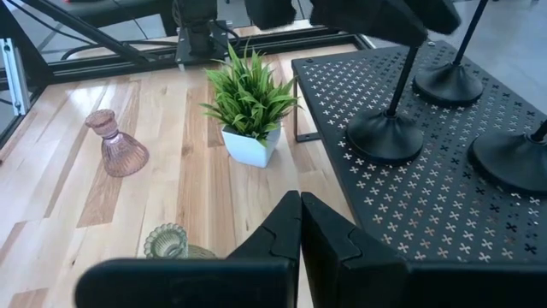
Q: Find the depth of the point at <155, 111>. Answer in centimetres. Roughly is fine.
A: 52 cm or so.
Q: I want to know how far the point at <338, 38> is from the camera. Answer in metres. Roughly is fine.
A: 0.65 m from the camera.
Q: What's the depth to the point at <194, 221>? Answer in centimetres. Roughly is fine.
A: Somewhere near 35 cm.
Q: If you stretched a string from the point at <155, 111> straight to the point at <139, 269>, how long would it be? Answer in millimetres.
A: That's roughly 531 mm.
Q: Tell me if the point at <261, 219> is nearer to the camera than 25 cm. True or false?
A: False
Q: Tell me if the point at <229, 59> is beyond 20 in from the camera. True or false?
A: True
